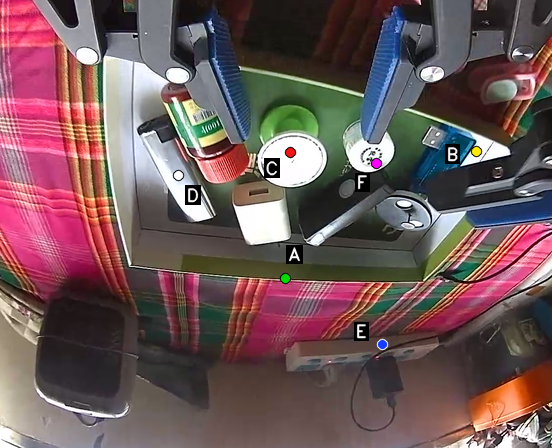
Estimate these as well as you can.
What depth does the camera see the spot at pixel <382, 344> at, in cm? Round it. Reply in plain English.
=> The depth of the spot at pixel <382, 344> is 45 centimeters.
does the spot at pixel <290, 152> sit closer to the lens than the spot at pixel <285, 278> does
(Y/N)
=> Y
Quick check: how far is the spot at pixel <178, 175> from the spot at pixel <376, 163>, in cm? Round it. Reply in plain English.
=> Taking depth into account, the spot at pixel <178, 175> and the spot at pixel <376, 163> are 12 centimeters apart.
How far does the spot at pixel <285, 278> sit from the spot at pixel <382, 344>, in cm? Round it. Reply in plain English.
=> The direct distance between the spot at pixel <382, 344> and the spot at pixel <285, 278> works out to 31 centimeters.
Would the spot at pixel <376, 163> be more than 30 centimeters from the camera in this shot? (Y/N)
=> N
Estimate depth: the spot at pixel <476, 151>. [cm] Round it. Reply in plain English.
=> In camera coordinates, the spot at pixel <476, 151> has a depth of 19 centimeters.
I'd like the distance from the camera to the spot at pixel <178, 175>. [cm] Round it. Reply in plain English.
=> The distance from the camera to the spot at pixel <178, 175> comes out to 18 centimeters.
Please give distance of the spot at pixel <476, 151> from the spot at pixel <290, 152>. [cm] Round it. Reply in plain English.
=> The actual distance between the spot at pixel <476, 151> and the spot at pixel <290, 152> is close to 14 centimeters.
